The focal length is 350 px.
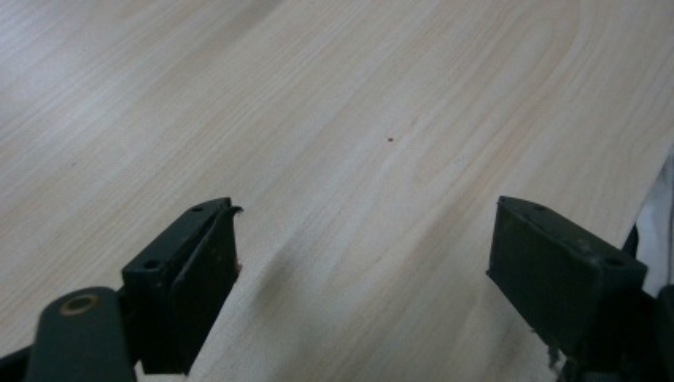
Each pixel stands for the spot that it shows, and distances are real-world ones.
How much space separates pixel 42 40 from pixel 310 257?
0.612 ft

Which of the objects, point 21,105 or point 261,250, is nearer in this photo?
point 261,250

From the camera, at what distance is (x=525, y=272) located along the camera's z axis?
0.08 meters

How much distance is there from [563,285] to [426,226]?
2.22 inches

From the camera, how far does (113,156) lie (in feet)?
0.48

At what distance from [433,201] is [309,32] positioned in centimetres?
10.1

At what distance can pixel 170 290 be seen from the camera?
64 millimetres

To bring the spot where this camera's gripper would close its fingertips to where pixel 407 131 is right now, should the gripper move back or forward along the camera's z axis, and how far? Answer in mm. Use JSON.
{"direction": "forward", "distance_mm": 26}

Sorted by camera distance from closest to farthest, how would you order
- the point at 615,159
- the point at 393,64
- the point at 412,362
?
the point at 412,362, the point at 615,159, the point at 393,64

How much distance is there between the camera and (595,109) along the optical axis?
0.446ft

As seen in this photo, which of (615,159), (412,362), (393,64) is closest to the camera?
(412,362)

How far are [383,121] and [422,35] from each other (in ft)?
0.16

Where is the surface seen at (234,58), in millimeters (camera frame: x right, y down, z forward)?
(-49, -63, 163)

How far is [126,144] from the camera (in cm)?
14.9

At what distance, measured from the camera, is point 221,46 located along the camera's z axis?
167mm

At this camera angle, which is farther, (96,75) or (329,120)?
(96,75)

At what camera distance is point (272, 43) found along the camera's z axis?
0.17 metres

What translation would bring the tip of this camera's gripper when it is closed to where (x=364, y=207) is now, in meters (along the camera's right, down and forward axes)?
(0.001, -0.001, 0.015)

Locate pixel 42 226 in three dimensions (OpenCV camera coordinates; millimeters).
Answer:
(-118, 14, 136)

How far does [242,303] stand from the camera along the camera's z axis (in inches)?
4.66

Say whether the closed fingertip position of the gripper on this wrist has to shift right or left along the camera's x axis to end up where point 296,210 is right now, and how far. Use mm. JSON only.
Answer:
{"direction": "left", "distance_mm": 25}

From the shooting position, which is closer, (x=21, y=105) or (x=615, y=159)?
(x=615, y=159)

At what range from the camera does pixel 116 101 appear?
0.16 m

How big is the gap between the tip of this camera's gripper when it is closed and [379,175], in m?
0.02

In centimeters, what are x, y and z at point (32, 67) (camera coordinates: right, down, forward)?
(-15.3, -6.2, 17.2)

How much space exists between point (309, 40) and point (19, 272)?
0.15 meters

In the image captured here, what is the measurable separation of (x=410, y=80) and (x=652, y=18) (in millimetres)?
109
